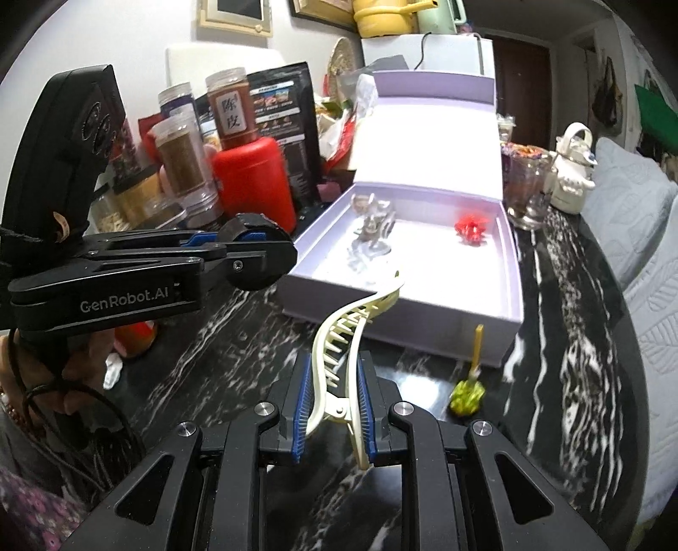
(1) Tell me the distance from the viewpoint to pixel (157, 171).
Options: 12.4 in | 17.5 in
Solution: 12.4 in
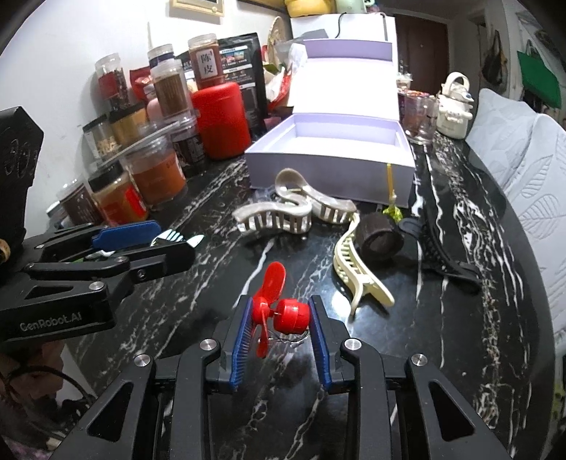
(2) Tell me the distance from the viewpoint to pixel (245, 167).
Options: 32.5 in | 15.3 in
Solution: 15.3 in
